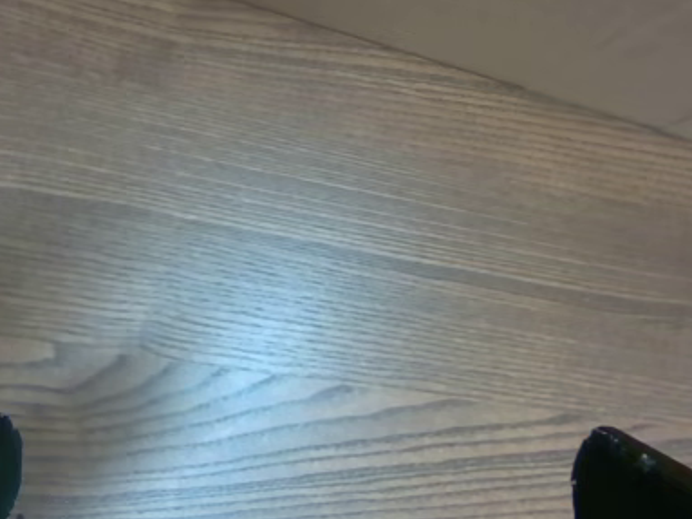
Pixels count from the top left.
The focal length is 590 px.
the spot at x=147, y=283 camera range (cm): 35.5
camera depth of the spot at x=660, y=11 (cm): 37.8
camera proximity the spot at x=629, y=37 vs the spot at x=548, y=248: spot at x=629, y=37
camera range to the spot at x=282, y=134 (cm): 40.7
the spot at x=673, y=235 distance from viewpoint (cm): 53.0
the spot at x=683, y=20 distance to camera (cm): 38.6
